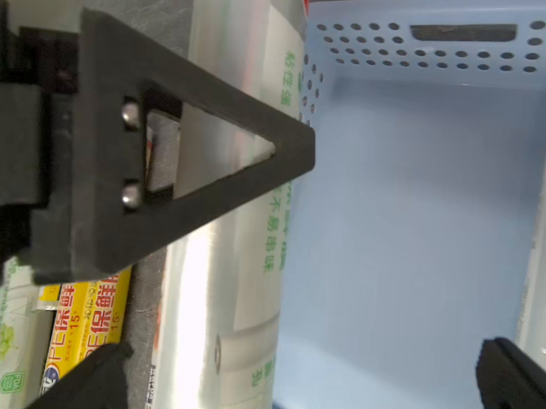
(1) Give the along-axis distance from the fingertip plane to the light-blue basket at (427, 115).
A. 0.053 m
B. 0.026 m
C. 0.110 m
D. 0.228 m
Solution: D.
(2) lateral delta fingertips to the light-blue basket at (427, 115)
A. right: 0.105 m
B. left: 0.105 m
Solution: A.
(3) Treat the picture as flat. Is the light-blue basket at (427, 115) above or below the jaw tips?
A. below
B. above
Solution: B.
